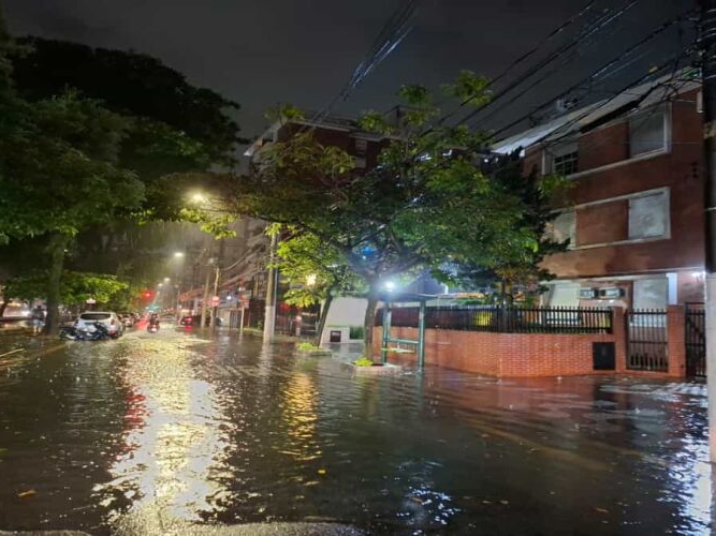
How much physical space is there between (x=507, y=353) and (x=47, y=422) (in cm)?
1195

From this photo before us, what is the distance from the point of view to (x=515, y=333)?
1651 cm

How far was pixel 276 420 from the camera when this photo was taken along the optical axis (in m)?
9.17

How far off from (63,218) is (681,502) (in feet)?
42.8

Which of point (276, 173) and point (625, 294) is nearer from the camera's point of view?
point (276, 173)

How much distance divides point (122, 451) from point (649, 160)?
20.2 meters

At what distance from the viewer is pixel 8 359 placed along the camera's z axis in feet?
57.8

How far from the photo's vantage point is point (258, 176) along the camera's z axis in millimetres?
17272

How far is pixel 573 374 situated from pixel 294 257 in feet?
32.9

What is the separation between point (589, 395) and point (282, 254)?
437 inches

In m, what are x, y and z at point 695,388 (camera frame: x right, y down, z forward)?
(8.37, 3.00, 13.77)

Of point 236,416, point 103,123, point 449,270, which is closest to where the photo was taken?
point 236,416

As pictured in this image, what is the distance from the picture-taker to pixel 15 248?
2763 cm

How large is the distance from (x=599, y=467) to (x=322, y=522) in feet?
12.5

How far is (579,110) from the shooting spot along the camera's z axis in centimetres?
2218

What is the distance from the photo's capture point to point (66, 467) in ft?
20.2

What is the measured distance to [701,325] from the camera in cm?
1661

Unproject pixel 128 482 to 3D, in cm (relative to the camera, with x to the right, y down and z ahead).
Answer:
(-231, 216, 570)

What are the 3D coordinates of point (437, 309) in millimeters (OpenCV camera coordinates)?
(3023, 1569, 21268)

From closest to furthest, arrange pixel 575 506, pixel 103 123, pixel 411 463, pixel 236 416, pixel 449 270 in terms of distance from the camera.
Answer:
1. pixel 575 506
2. pixel 411 463
3. pixel 236 416
4. pixel 103 123
5. pixel 449 270

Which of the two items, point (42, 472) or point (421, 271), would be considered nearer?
point (42, 472)

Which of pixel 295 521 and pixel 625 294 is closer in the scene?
pixel 295 521

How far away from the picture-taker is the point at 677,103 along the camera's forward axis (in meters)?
19.6
